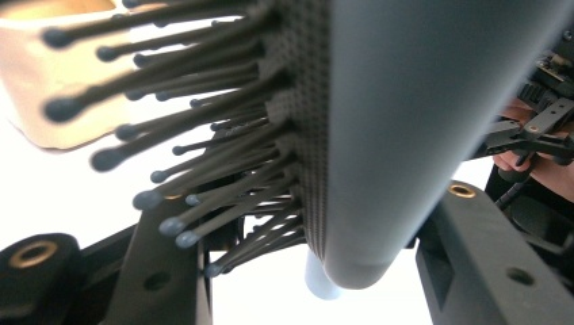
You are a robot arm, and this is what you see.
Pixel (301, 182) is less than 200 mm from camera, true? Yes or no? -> Yes
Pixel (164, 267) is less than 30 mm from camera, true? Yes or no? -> No
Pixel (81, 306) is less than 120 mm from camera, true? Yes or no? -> Yes
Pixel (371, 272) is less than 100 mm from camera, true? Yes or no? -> Yes
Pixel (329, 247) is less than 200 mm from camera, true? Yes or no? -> Yes
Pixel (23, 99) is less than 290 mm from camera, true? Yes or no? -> Yes
